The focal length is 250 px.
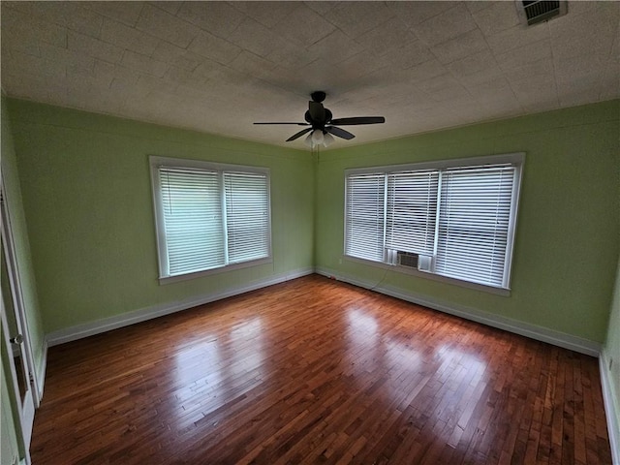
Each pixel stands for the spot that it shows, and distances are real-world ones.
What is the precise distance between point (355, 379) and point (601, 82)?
330 cm

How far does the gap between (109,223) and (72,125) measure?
1.11 m

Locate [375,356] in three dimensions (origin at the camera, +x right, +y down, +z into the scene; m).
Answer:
(0.69, 1.31, 2.64)

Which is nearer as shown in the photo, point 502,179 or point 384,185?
point 502,179

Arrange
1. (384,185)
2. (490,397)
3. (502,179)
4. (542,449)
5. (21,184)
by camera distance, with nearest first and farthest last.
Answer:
(542,449) → (490,397) → (21,184) → (502,179) → (384,185)

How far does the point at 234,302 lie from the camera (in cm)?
403

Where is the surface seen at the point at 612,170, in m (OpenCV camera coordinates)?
(2.95, -0.61, 2.45)

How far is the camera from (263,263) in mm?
4707

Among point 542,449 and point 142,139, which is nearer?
point 542,449

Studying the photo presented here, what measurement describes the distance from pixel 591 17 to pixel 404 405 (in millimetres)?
2755

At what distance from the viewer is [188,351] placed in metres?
2.75

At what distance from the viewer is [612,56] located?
5.65 ft

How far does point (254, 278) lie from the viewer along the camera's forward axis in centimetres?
460

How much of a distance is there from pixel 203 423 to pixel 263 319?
5.38 ft

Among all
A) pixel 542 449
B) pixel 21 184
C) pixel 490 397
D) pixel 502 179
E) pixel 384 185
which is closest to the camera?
pixel 542 449

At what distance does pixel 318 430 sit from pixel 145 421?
4.19ft

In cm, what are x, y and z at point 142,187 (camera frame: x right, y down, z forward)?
(-217, -58, 326)

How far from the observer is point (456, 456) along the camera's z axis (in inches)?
63.6

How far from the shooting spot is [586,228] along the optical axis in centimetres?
261

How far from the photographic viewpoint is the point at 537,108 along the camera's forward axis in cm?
271

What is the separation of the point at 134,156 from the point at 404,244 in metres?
4.04

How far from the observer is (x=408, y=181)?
3951 millimetres

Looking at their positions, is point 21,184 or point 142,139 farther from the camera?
point 142,139
